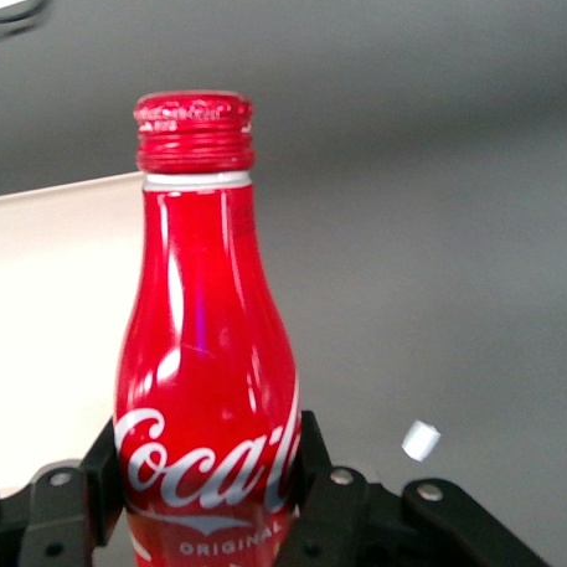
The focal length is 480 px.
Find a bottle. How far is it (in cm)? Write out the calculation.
Pixel: (205, 411)
Opposite edges: (128, 329), (284, 329)
Size in the image = 284 − 128 = 156 px
True size ≈ 3.6 cm
Distance = focal length × true size / size in the image = 480 × 3.6 / 156 = 11.1 cm
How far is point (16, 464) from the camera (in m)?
0.426
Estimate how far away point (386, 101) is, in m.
0.372
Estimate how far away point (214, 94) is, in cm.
10.3
